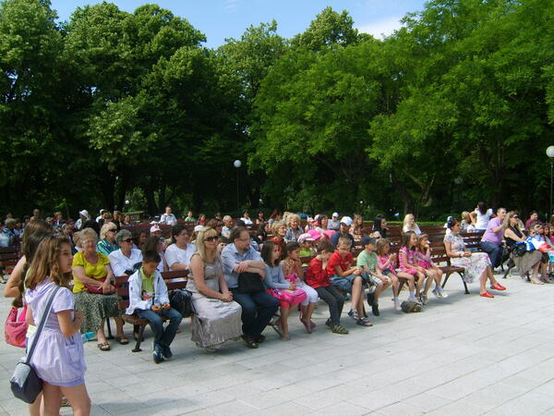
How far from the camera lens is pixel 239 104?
39.0 meters

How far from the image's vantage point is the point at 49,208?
106ft

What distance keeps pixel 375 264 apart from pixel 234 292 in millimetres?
2717

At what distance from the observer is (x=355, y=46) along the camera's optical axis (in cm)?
3512

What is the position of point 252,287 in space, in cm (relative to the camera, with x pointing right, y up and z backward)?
(-31, -101, -708)

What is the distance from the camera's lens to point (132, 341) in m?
7.10

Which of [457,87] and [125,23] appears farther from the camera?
[125,23]

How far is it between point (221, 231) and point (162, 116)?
23.8 meters

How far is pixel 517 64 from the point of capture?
22469 mm

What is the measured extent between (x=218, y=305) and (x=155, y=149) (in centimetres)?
2757

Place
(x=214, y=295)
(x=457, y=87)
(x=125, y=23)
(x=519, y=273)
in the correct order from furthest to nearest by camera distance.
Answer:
(x=125, y=23) > (x=457, y=87) > (x=519, y=273) > (x=214, y=295)

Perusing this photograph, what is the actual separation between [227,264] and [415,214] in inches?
1133

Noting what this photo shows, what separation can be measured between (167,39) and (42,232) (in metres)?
32.3

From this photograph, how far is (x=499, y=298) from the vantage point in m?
9.85

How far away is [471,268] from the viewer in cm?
1034

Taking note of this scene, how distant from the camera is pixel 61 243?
3543 millimetres

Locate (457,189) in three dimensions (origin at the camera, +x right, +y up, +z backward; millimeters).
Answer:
(12391, 1236, -37969)

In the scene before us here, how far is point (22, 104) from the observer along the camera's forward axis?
27.2 metres

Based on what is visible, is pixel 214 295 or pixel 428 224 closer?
pixel 214 295

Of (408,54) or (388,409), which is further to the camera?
(408,54)

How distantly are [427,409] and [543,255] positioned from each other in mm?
8230

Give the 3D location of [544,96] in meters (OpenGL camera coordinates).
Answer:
(11.73, 4.88, -24.28)

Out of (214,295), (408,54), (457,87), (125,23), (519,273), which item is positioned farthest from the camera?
(125,23)
